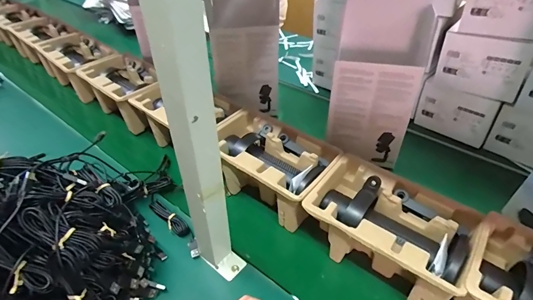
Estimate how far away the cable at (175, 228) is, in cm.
55.3
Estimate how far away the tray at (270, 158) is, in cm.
60.5
